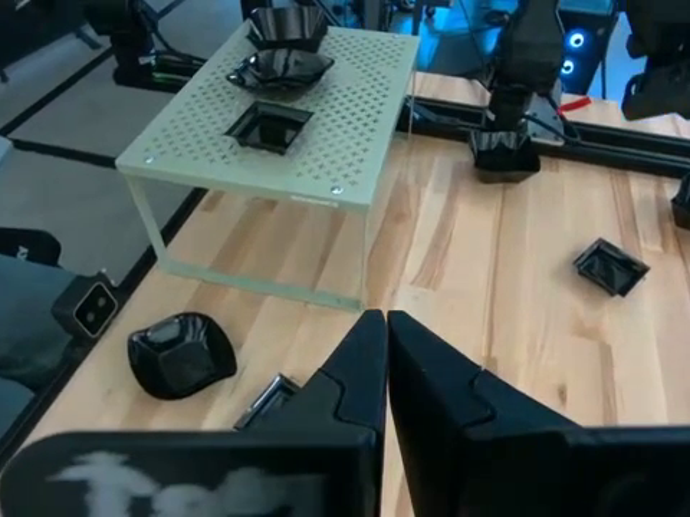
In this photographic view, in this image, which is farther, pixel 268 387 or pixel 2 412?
pixel 2 412

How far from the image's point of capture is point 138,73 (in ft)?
2.539

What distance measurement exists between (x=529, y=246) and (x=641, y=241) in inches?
5.42

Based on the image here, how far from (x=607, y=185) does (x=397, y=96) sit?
0.336 metres

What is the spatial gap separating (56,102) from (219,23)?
1172mm

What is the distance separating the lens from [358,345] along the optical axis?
8.4cm

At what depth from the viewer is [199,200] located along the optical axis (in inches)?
23.79

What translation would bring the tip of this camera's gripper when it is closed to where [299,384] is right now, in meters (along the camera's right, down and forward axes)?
(-0.054, 0.099, 0.326)

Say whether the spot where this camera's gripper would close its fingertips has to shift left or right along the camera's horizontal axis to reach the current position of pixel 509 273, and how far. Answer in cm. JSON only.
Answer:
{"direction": "right", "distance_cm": 17.3}

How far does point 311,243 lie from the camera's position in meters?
0.554

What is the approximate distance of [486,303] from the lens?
495 millimetres

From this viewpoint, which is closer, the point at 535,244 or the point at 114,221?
the point at 535,244

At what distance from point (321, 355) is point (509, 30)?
1.449ft

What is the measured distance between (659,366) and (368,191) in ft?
1.086

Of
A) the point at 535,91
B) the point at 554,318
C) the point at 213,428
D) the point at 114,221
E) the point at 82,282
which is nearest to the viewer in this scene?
the point at 213,428

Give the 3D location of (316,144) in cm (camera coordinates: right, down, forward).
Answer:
(-2.5, -10.5, 42.7)

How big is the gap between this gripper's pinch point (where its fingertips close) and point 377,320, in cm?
1.3

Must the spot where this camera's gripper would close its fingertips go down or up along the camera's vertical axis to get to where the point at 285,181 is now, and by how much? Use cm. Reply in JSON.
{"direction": "up", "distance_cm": 8.2}

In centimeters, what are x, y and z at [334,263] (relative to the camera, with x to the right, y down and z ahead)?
(-1.2, 0.5, 53.2)

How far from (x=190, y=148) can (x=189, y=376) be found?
206mm

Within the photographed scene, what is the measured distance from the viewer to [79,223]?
70.00 inches

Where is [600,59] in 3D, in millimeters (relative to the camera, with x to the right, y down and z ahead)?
(1116, -870, 2000)

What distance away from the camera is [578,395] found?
0.426 m

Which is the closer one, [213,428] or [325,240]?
[213,428]

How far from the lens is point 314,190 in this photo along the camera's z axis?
386 mm

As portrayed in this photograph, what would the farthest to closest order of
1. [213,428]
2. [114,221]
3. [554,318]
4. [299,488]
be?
[114,221] > [554,318] > [213,428] > [299,488]

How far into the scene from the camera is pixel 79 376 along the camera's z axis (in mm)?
440
